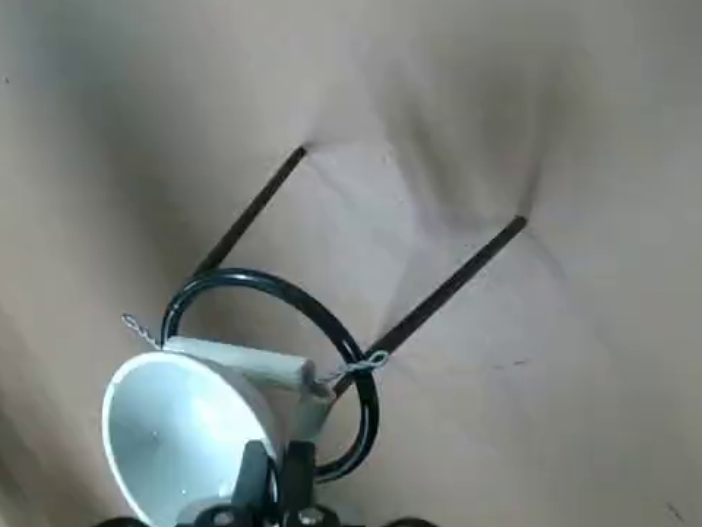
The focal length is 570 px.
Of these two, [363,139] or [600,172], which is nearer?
[600,172]

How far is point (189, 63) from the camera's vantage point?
290 mm

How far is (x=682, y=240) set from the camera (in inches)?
9.29

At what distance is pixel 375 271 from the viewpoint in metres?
0.30

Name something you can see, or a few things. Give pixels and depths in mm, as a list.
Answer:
- tilted crucible [173, 438]: 173 mm
- tripod [266, 278]: 166 mm

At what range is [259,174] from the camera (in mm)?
301

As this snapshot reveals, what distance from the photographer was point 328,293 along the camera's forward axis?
12.44 inches

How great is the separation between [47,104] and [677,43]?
33.3 centimetres

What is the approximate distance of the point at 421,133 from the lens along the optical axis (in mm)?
259

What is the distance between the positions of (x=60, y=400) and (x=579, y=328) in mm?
428

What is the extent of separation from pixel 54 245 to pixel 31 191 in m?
0.04

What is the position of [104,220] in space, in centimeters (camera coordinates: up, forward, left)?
(2.8, 36.3, 16.2)

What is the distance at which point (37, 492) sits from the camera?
578 millimetres

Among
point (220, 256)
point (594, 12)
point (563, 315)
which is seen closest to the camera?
point (594, 12)

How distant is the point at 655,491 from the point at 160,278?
305 millimetres

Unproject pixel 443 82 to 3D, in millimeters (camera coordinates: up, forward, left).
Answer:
(77, 246, -39)

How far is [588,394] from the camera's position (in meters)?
0.28

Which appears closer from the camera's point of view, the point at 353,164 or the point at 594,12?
the point at 594,12
